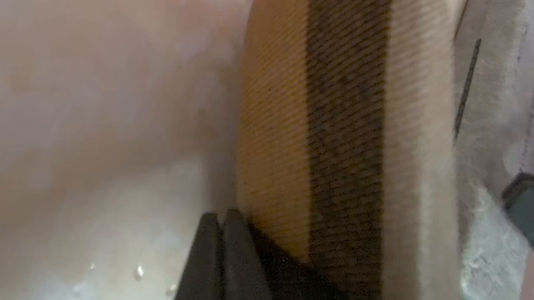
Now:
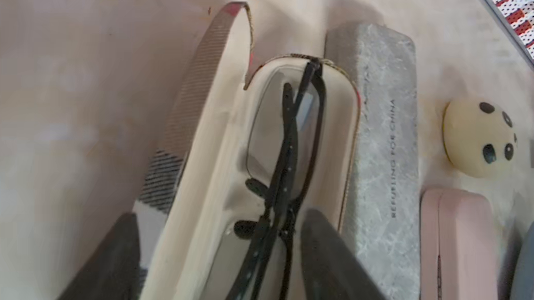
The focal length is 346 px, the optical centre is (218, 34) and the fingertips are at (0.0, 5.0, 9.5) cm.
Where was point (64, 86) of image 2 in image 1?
out of view
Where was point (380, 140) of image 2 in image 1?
[524, 107]
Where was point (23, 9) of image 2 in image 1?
out of view
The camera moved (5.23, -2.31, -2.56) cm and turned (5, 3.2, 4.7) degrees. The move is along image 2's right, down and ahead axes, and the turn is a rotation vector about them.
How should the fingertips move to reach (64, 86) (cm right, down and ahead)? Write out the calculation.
In image 1: out of view, so can't triangulate
Estimated depth ≈ 14.6 cm
Right of the camera = (x - centre x) * depth / focal length = (64 - 218) * 14.6 / 346 = -6.5 cm
Down from the camera = (y - centre y) * depth / focal length = (86 - 34) * 14.6 / 346 = 2.2 cm
From the fingertips = (right, down, depth) - fingertips = (-6.5, 2.2, 14.6) - (0.0, 5.0, 9.5) = (-6.5, -2.8, 5.1) cm
If I closed now, would that point be between the fingertips? no
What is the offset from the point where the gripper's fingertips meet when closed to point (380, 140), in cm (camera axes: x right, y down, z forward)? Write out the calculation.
In image 1: (524, 107)
Lens distortion: small
Without the rotation = (524, 107) rotated by (-5, -3.2, -4.7) degrees = (502, 111)
Disparity in x = 502 - 380 = 122 px
Pixels from centre = 502 - 218 = 284 px
Depth = (focal length * move right - pixels from centre * move ahead) / disparity = (346 * 5.23 - 284 * (-2.56)) / 122 = (1809.58 - (-727.04)) / 122 = 2536.62 / 122 = 20.8 cm
Right of the camera ≈ 9.8 cm
Down from the camera ≈ 6.0 cm
From the fingertips = (right, down, depth) - fingertips = (9.8, 6.0, 20.8) - (0.0, 5.0, 9.5) = (9.8, 1.0, 11.3) cm
If I closed now, would that point be between the fingertips? no
